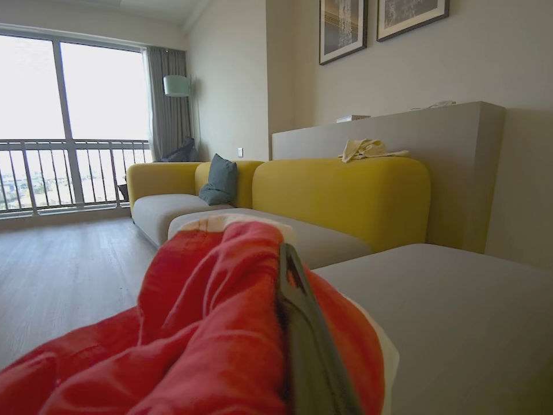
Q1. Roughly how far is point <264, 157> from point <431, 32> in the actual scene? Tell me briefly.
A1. About 1.36 m.

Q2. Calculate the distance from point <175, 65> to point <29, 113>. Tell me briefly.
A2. About 1.70 m, straight-line.

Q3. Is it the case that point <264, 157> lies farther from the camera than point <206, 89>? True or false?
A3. False

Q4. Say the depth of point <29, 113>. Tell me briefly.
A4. It's roughly 2.96 m from the lens.

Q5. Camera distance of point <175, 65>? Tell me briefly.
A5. Roughly 3.58 m.

